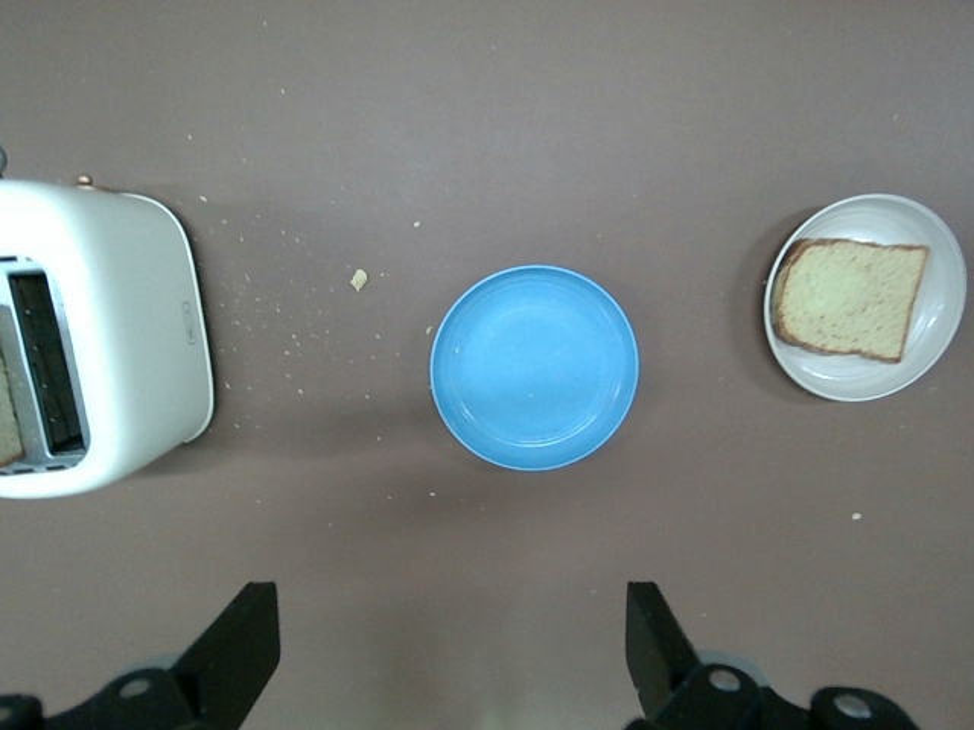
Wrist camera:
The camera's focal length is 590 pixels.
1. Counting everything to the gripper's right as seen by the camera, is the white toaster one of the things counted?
no
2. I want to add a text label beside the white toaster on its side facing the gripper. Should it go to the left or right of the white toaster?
right
